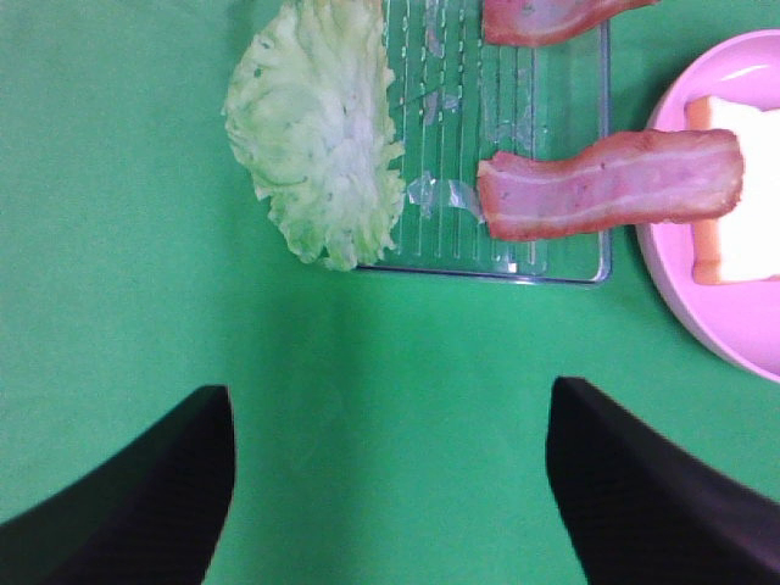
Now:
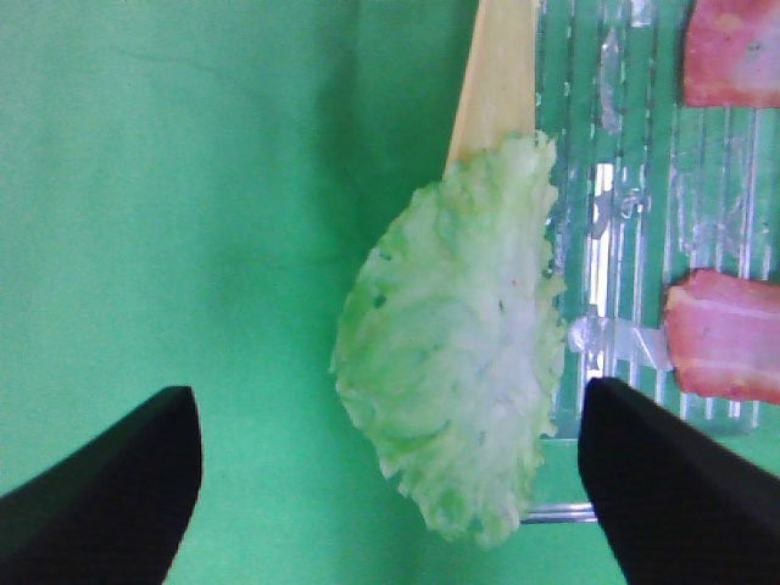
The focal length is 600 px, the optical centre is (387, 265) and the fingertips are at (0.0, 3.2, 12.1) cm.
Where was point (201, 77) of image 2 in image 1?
out of view
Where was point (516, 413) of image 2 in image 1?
[356, 191]
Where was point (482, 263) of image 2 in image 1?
[329, 71]
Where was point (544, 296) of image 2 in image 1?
[382, 133]
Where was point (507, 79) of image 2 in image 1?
out of view
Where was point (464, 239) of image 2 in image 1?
[317, 48]
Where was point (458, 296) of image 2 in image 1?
[312, 89]
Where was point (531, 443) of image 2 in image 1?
[370, 224]
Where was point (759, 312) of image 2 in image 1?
[541, 180]
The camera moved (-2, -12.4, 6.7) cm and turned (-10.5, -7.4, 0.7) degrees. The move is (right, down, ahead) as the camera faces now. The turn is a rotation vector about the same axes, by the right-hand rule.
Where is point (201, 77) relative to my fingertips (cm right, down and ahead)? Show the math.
Match in image 1: out of view, so can't triangulate
Depth: about 21.5 cm
Right of the camera = (x - centre x) * depth / focal length = (201 - 387) * 21.5 / 600 = -6.7 cm
Down from the camera = (y - centre y) * depth / focal length = (77 - 265) * 21.5 / 600 = -6.7 cm
From the fingertips = (right, down, depth) - fingertips = (-6.7, -6.7, 21.5) - (0.0, 3.2, 12.1) = (-6.7, -9.9, 9.4) cm
Between the fingers? no
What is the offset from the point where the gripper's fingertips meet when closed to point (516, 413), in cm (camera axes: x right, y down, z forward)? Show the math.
Match in image 1: (356, 191)
Lens distortion: small
With the camera's turn undone = (356, 191) rotated by (10.5, 7.4, -0.7) degrees = (433, 75)
Parallax in y = 75 - 413 = -338 px
Pixels from centre = 75 - 265 = -190 px
Depth = (focal length * move down - pixels from centre * move ahead) / parallax = (600 * (-12.4) - (-190) * 6.7) / (-338) = (-7440 - (-1273)) / (-338) = -6167 / (-338) = 18.2 cm
Right of the camera = (x - centre x) * depth / focal length = (516 - 387) * 18.2 / 600 = 3.9 cm
Down from the camera = (y - centre y) * depth / focal length = (413 - 265) * 18.2 / 600 = 4.5 cm
From the fingertips = (right, down, depth) - fingertips = (3.9, 4.5, 18.2) - (0.0, 3.2, 12.1) = (3.9, 1.3, 6.1) cm
Between the fingers? no
